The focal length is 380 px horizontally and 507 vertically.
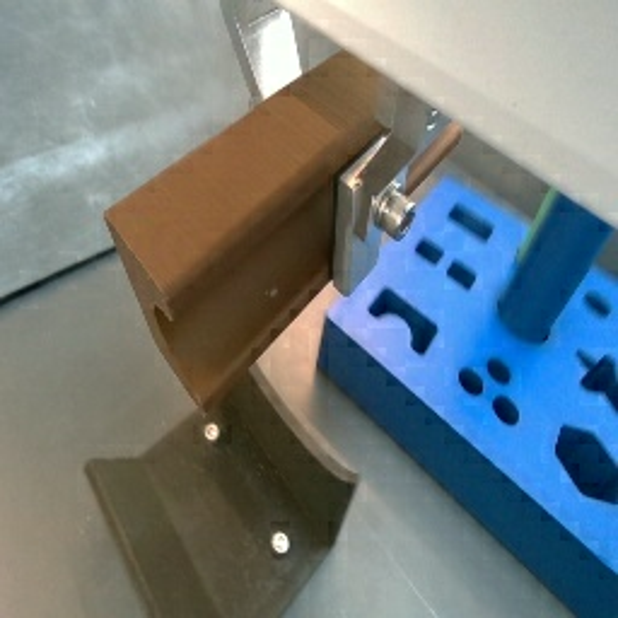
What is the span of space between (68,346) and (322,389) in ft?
0.69

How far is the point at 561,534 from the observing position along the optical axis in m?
0.23

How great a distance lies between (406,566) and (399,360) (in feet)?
0.34

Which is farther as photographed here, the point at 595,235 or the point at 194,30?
the point at 194,30

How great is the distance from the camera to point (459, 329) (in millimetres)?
299

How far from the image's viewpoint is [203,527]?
240 mm

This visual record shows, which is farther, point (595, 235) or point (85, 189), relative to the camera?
point (85, 189)

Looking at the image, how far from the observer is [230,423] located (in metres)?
0.28

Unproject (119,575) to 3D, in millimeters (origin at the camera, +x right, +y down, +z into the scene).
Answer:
(-111, 121, 226)

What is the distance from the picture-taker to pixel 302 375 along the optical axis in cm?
32.0

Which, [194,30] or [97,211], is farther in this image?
[194,30]

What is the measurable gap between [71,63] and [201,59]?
13.3cm

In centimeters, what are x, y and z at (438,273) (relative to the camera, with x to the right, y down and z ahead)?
(12.0, -2.3, 33.2)

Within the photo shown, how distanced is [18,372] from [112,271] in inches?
3.95

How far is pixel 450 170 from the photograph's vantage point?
0.53 m

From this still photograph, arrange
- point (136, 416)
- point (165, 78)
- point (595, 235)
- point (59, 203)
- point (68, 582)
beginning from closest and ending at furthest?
point (68, 582), point (595, 235), point (136, 416), point (59, 203), point (165, 78)

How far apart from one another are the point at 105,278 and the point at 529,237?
370mm

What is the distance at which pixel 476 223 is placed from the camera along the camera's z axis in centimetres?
39.1

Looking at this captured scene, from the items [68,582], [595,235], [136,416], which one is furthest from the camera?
[136,416]

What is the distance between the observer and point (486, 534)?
265 mm

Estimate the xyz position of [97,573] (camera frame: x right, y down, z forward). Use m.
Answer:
(-0.124, 0.120, 0.226)

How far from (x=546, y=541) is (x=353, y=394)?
0.15 meters

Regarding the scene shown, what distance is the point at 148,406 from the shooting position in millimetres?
287
